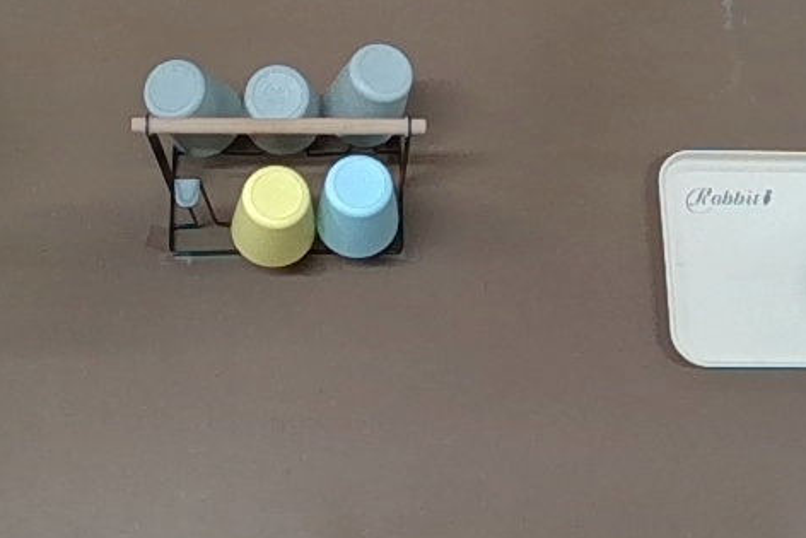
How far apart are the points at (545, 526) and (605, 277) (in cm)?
24.9
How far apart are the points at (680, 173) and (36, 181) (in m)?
0.653
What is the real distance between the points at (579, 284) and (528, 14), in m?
0.301
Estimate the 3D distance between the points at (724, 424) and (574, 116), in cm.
33.7
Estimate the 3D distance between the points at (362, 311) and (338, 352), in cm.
4.7
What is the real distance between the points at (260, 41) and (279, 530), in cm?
50.2
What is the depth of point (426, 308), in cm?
108.8
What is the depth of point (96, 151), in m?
1.142
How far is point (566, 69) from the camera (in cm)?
117.3
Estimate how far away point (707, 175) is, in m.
1.127
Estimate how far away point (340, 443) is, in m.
1.046
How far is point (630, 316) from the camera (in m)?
1.087
